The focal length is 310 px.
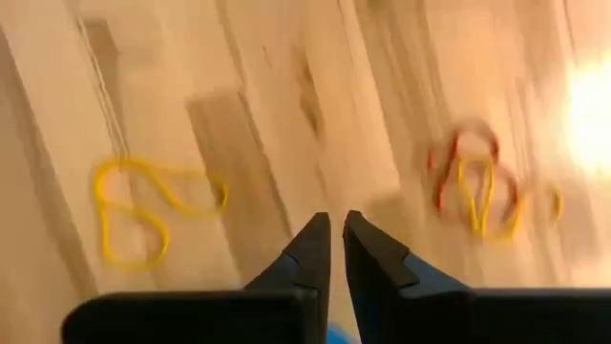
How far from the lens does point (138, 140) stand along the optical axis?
0.20m

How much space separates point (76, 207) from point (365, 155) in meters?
0.20

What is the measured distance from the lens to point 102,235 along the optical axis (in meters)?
0.20

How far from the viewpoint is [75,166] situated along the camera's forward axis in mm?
194

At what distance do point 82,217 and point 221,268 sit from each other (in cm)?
9.3

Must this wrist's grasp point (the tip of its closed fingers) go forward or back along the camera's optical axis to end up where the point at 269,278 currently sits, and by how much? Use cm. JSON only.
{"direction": "back", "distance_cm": 4.8}

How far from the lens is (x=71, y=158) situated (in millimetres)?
194

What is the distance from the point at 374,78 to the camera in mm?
227

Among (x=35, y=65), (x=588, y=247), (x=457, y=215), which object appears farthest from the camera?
(x=588, y=247)

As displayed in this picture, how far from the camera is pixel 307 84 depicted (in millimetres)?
218

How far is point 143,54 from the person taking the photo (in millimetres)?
199

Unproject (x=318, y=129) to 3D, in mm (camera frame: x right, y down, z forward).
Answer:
(5, -31, 221)

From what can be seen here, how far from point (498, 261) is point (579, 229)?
0.08 metres

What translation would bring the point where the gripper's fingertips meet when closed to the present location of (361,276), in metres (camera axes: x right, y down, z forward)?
(0.002, 0.009, -0.029)

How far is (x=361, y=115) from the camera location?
0.23 metres

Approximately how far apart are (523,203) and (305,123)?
0.630 ft

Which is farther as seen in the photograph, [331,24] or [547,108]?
[547,108]

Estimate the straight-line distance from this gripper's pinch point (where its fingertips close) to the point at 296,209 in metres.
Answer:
0.11

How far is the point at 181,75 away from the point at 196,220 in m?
0.10

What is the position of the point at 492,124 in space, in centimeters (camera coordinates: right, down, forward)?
(14.4, -3.8, 24.6)

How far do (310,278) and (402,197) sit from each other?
0.612 ft

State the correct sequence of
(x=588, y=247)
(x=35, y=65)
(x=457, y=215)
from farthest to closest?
(x=588, y=247), (x=457, y=215), (x=35, y=65)

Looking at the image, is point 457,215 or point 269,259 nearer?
point 269,259

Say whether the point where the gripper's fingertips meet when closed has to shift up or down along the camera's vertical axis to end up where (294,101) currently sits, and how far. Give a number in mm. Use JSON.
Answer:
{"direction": "up", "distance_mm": 68}

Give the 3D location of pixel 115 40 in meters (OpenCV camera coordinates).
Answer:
(-0.125, -0.084, 0.195)

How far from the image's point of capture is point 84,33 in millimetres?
192
